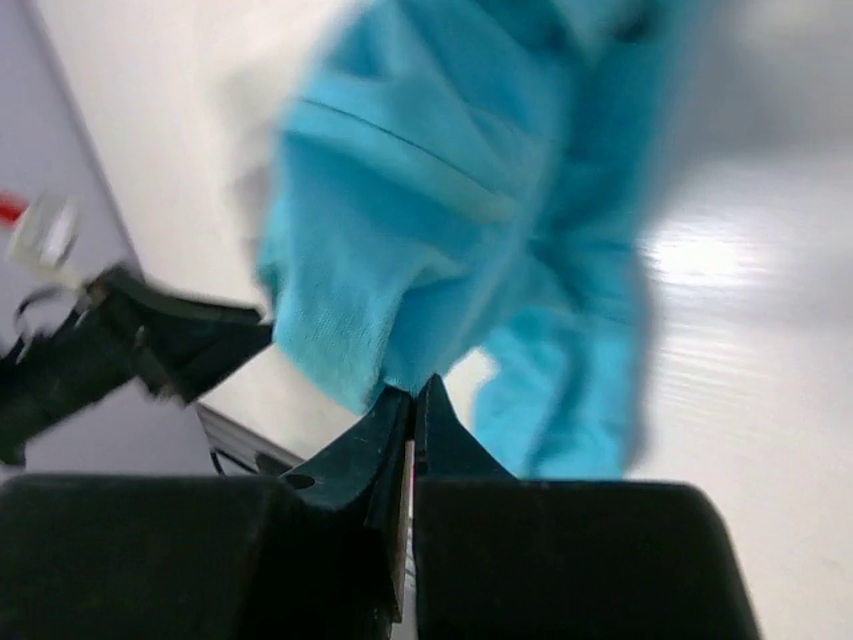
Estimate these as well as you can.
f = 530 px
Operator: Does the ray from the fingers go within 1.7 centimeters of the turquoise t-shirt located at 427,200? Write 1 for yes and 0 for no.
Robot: 0
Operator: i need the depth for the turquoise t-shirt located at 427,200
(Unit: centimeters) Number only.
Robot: 15.6
